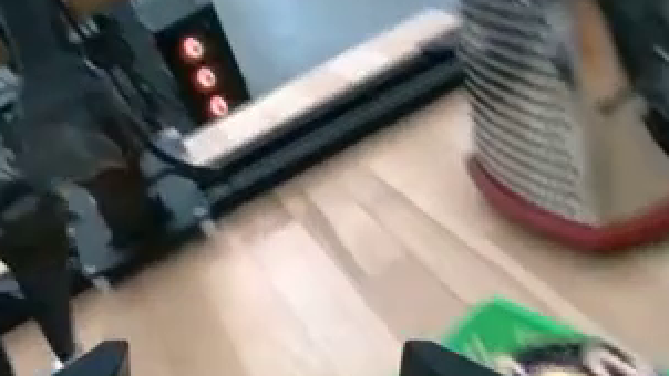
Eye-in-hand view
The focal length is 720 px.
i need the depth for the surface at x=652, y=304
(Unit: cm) 43.0cm
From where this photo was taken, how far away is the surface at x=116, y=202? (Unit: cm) 60.6cm
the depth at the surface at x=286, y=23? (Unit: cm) 326.9cm
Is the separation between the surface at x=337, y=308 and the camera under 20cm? No
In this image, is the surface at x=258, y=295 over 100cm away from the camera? No
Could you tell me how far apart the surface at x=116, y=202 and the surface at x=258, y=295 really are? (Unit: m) 0.162m
